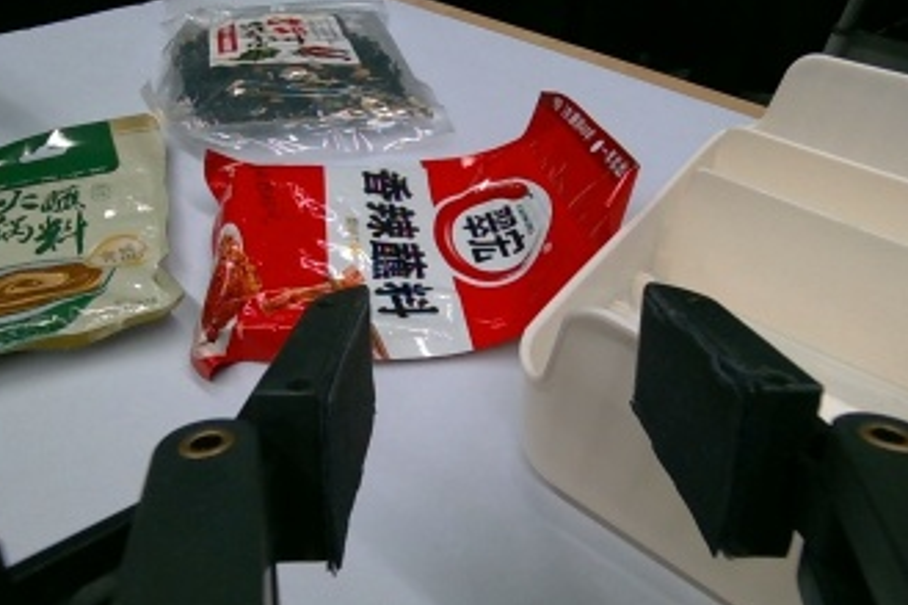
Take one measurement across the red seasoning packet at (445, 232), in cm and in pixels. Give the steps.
Actual size ≈ 17.6 cm
Edge pixels: (213, 275), (628, 200)
Size in pixels = √((628 − 213)² + (275 − 200)²) = 422 px
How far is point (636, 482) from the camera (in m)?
0.172
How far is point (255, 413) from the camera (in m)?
0.070
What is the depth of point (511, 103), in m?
0.436
